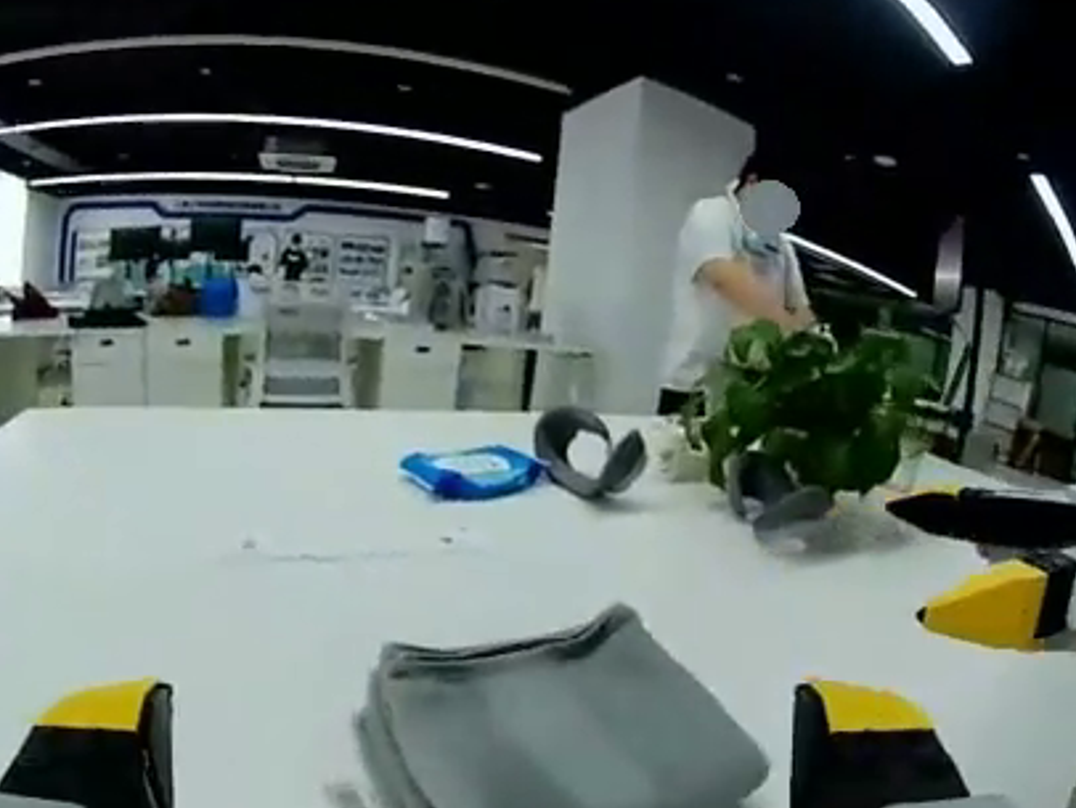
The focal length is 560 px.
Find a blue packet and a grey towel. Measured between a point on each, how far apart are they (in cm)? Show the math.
Blue packet: pixel (486, 472), depth ~ 73.4 cm
Grey towel: pixel (539, 764), depth ~ 24.2 cm
Gap in the image plane ~ 11.9 cm
Depth gap = 73.4 - 24.2 = 49.2 cm
Total distance = sqrt(gap in the image plane**2 + depth gap**2) = sqrt(11.9**2 + 49.2**2) = 50.6 cm
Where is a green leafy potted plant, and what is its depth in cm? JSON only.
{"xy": [822, 406], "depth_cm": 66.5}
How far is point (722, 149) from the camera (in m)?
3.391
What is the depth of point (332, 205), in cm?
549.0
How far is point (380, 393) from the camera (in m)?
2.784
